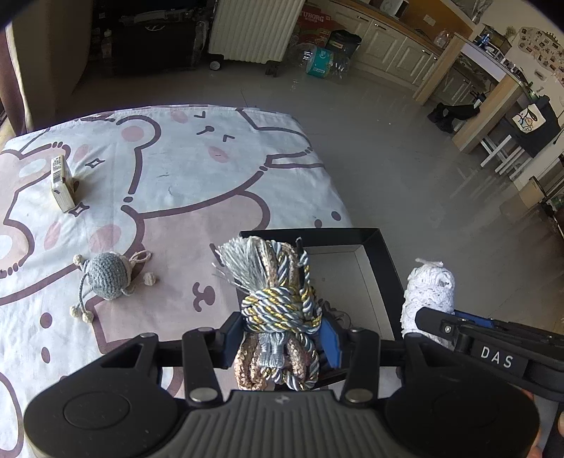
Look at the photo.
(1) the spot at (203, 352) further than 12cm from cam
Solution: no
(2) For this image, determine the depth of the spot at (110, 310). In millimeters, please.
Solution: approx. 256mm
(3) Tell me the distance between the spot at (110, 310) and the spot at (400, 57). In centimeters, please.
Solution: approx. 229.6cm
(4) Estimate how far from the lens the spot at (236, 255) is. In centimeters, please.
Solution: approx. 14.2cm
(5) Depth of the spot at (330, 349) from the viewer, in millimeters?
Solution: approx. 112mm
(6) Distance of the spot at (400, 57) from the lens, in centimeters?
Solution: approx. 143.7cm
